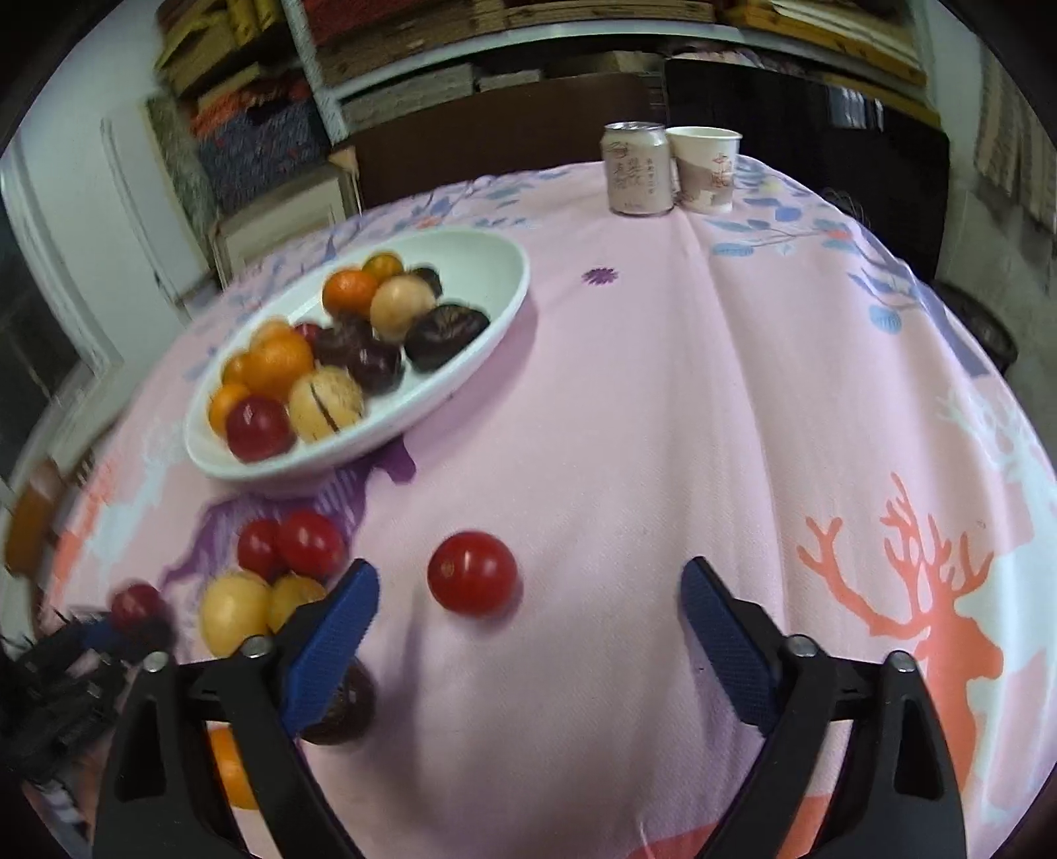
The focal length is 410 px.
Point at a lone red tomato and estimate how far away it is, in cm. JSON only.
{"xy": [472, 571], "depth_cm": 12.3}
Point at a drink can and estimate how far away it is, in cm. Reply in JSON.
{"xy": [637, 168], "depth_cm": 28.8}
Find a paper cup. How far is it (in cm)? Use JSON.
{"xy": [707, 168], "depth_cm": 27.8}
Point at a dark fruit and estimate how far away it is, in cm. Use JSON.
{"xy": [343, 710], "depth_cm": 10.4}
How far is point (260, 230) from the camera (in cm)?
96.4
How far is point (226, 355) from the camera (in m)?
0.255
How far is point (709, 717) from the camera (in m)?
0.094
